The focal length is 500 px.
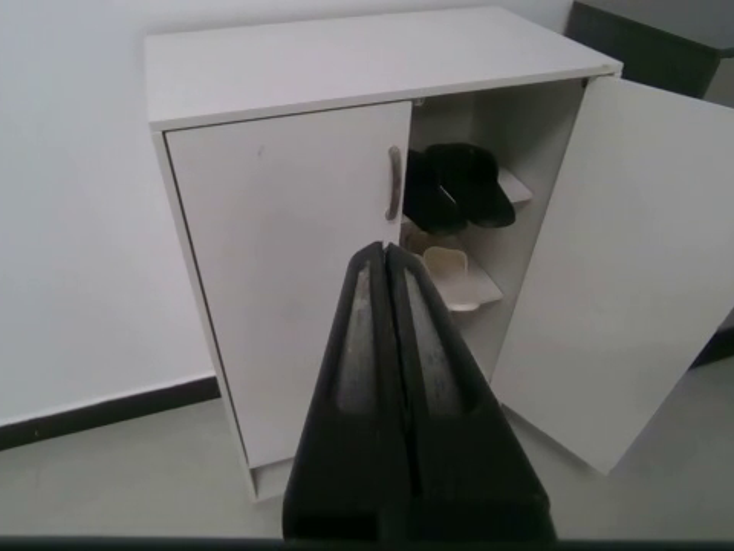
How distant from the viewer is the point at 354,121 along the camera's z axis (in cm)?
57.7

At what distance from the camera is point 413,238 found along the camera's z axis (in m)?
1.062

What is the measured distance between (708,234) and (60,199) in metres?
0.990

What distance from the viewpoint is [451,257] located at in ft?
3.503

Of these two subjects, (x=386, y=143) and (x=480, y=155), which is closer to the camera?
(x=386, y=143)

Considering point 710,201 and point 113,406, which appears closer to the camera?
point 710,201

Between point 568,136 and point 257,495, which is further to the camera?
point 257,495

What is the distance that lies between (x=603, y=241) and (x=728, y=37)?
35.3cm

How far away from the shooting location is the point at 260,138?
54.4cm

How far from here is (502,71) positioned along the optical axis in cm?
62.0

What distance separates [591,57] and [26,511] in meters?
1.373

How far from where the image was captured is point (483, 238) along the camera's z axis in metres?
1.055

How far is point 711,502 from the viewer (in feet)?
3.866

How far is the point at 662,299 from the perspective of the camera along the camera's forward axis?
75.8cm

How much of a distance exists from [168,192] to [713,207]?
665 mm

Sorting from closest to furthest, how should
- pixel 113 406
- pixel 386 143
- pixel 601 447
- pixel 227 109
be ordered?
pixel 227 109 → pixel 386 143 → pixel 601 447 → pixel 113 406

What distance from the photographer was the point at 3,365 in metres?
1.003

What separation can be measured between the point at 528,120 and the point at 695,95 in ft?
0.767

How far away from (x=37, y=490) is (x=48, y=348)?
1.146ft

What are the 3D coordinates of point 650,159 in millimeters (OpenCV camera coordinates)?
(376, -153, 680)

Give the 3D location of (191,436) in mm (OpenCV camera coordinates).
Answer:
(-430, 396, 1200)

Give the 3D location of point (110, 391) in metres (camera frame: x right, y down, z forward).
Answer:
(-0.606, 0.273, 1.150)

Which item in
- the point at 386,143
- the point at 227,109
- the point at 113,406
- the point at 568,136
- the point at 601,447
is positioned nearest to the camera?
the point at 227,109
